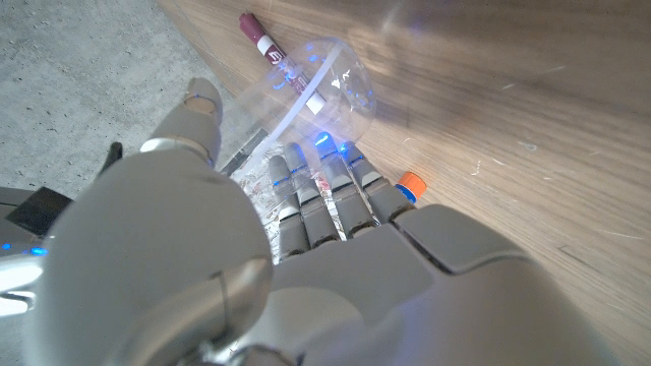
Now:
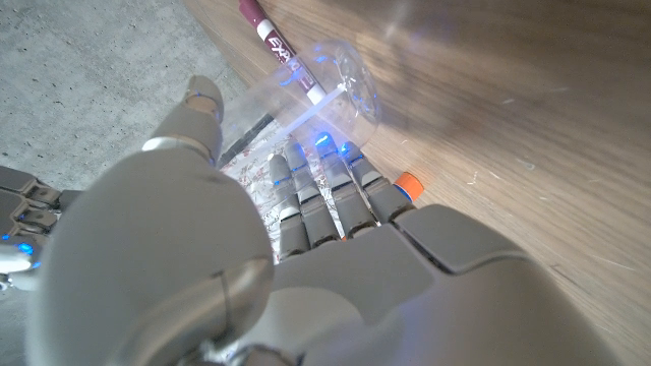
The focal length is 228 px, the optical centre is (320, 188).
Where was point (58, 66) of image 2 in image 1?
[53, 94]
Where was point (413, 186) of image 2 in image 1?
[416, 185]
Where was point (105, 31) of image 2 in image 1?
[100, 58]
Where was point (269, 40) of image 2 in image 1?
[269, 54]
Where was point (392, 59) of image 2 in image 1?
[392, 60]
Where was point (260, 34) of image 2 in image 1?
[260, 49]
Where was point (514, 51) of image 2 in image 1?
[511, 37]
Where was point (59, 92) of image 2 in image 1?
[53, 119]
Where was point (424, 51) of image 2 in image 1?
[424, 48]
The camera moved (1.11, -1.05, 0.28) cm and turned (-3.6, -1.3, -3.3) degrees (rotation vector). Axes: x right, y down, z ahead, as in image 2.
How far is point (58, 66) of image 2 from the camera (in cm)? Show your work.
Match in image 1: (53, 94)
Lens distortion: small, but non-square pixels can throw off triangulation
Estimated depth ≈ 56.0 cm
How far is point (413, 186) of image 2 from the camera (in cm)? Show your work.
Match in image 1: (416, 185)
Lens distortion: small
Without the rotation = (416, 185) rotated by (3.6, 1.3, 3.3) degrees = (423, 176)
Disparity in x = 423 - 413 = 10 px
Pixels from centre = 423 - 320 = 103 px
Depth = (focal length × move right - pixels from centre × move ahead) / disparity = (228 × 1.11 - 103 × 0.28) / 10 = (253.08 - 28.84) / 10 = 224.24 / 10 = 22.4 cm
